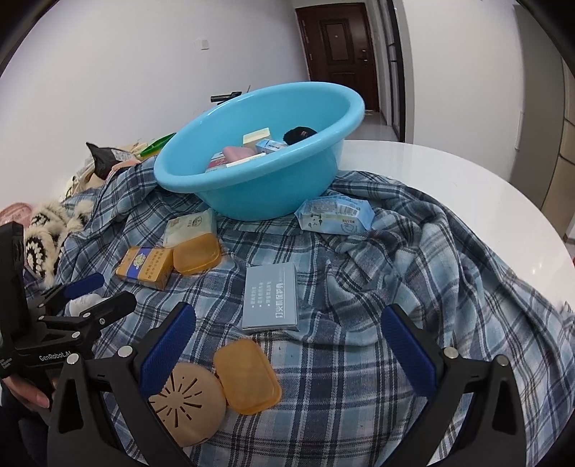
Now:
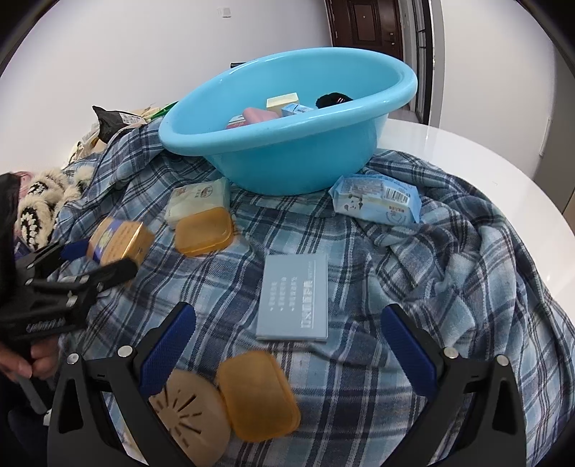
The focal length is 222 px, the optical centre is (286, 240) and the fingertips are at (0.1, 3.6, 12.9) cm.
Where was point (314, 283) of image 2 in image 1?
[284, 284]
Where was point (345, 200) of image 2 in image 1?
[308, 219]
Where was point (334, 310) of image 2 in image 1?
[303, 306]
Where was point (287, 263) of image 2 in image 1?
[262, 272]
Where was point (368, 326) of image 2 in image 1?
[332, 315]
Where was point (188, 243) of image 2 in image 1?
[185, 264]
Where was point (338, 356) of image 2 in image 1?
[307, 338]
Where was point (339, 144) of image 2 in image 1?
[303, 173]
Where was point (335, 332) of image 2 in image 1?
[304, 322]
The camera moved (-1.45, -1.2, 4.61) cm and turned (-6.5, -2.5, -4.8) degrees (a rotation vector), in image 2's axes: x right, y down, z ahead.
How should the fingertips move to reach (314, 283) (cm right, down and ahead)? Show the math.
In image 1: (284, 284)
Lens distortion: small
Corrected for the turn = (284, 284) rotated by (6.5, 2.5, 4.8) degrees = (291, 258)
Disparity in y = 258 - 283 = -25 px
Pixels from centre = 258 - 240 = 18 px
Depth = (focal length · move down - pixels from centre · move ahead) / disparity = (222 · (-1.2) - 18 · 4.61) / (-25) = (-266.4 - 82.98) / (-25) = -349.38 / (-25) = 14.0 cm
Right of the camera = (x - centre x) · depth / focal length = (314 - 286) · 14.0 / 222 = 1.8 cm
Down from the camera = (y - centre y) · depth / focal length = (283 - 240) · 14.0 / 222 = 2.7 cm
Offset = (right, down, depth) - fingertips = (1.8, 2.7, 14.0) - (0.1, 3.6, 12.9) = (1.7, -0.9, 1.1) cm
If I closed now, would that point be between the fingertips? maybe
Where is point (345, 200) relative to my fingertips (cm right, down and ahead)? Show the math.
In image 1: (308, 219)
Lens distortion: too large to triangulate
Depth by eye ≈ 18.5 cm
Right of the camera ≈ 5.1 cm
Down from the camera ≈ -3.5 cm
Offset = (right, down, depth) - fingertips = (5.1, -3.5, 18.5) - (0.1, 3.6, 12.9) = (5.0, -7.1, 5.6) cm
If I closed now, would that point be between the fingertips? no
